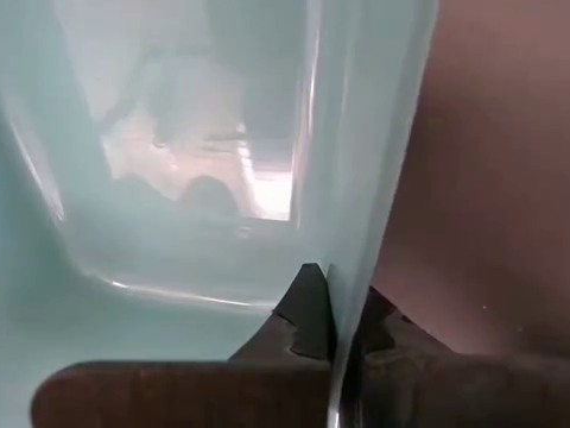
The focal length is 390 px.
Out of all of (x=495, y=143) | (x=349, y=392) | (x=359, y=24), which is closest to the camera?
(x=349, y=392)

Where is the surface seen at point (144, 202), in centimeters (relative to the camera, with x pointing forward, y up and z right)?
(16.9, 0.5, -6.3)

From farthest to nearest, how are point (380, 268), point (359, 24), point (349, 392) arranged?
1. point (380, 268)
2. point (359, 24)
3. point (349, 392)

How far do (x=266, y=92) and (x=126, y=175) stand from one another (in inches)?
2.80

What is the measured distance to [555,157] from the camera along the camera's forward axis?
5.84 inches

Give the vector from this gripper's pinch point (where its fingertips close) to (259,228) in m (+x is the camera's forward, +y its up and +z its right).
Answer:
(0.059, 0.013, -0.019)

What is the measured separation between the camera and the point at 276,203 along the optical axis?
6.41 inches

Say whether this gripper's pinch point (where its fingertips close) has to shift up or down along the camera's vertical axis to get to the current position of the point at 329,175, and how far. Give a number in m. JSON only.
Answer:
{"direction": "up", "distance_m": 0.035}

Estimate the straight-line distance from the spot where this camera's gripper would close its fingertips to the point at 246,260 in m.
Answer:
0.072

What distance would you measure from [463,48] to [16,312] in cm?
21.1

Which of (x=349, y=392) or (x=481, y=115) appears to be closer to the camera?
(x=349, y=392)

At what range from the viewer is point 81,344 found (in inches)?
6.74

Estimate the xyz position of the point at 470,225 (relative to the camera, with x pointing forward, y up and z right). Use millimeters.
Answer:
(163, -5, 78)

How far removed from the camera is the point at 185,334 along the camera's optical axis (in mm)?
183

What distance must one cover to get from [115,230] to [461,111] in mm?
155

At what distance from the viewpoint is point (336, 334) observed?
0.263ft

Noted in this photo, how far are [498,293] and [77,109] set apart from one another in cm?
19.7

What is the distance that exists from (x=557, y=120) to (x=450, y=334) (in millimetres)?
103

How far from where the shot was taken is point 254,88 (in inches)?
5.66

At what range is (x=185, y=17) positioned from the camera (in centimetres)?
13.5

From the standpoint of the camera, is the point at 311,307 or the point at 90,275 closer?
the point at 311,307

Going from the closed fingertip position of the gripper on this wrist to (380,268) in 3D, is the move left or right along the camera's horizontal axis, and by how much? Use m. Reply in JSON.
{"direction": "right", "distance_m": 0.035}

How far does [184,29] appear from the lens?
0.449 feet

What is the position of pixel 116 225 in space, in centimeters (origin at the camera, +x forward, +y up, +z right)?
(17.6, -0.5, -7.8)

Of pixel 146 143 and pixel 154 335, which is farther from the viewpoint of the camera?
pixel 154 335

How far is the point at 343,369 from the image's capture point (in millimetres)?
76
